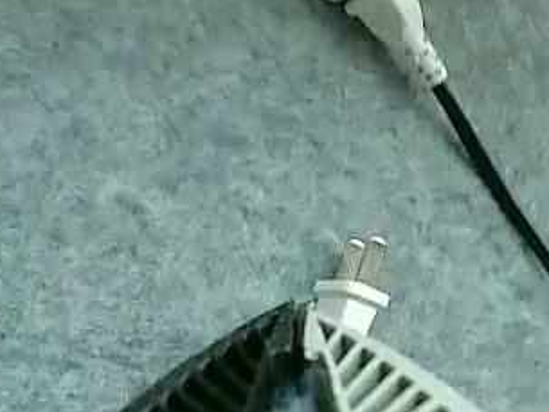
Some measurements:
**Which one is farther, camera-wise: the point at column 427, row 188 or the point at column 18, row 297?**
the point at column 427, row 188

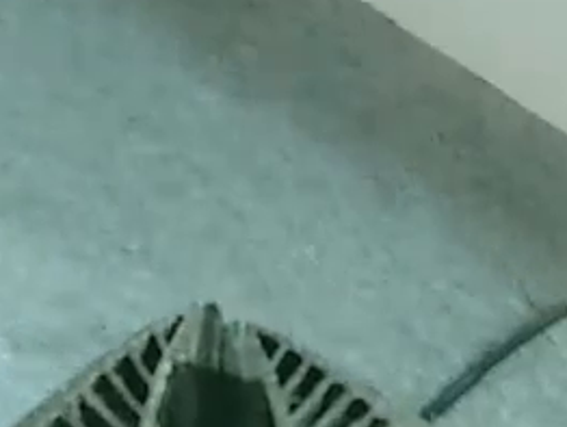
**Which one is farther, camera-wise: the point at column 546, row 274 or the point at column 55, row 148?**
the point at column 546, row 274

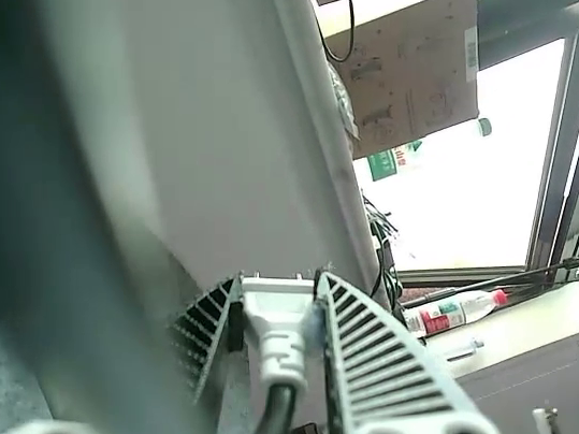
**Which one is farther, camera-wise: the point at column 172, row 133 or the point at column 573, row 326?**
the point at column 573, row 326

